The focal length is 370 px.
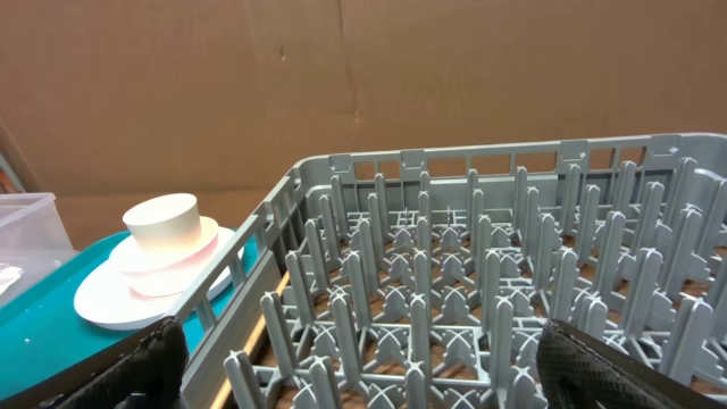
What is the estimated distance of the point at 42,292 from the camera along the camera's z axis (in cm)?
45.3

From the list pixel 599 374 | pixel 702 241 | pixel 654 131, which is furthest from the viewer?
pixel 654 131

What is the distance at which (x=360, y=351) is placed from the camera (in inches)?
11.83

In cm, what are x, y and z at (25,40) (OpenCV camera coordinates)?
(-60.9, -29.5, 66.5)

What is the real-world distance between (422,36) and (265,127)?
0.301 meters

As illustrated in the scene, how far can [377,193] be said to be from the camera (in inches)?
18.78

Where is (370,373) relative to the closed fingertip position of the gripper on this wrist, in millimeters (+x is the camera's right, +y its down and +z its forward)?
(8, 100, 196)

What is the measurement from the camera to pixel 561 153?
443mm

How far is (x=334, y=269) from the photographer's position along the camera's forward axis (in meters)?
0.424

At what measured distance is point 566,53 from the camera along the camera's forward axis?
505 millimetres

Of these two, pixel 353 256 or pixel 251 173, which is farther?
pixel 251 173

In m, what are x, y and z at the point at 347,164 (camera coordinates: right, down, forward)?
(-0.018, -0.051, 0.492)

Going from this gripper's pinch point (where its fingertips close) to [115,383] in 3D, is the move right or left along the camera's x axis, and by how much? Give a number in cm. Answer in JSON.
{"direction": "left", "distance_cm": 4.6}

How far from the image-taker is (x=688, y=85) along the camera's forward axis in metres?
0.494

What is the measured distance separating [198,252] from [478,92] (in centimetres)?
44.3

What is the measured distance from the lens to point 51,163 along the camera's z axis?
79.3 centimetres

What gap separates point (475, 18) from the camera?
50.7 cm

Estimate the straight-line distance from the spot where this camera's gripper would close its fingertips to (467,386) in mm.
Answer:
203

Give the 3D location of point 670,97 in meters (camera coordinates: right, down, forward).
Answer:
(0.429, -0.146, 0.505)

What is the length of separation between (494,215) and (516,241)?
1.74 inches

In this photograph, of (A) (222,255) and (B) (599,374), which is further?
(A) (222,255)

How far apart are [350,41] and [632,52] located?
387mm

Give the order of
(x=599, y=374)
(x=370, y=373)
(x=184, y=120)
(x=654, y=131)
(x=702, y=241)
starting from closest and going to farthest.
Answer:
(x=599, y=374)
(x=370, y=373)
(x=702, y=241)
(x=654, y=131)
(x=184, y=120)

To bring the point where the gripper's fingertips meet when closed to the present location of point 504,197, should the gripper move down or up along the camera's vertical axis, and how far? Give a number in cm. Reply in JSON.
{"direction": "up", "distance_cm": 4.2}

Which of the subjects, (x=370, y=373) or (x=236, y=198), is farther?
(x=236, y=198)

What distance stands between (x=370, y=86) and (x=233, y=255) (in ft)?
1.220

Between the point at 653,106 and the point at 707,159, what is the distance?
0.149 m
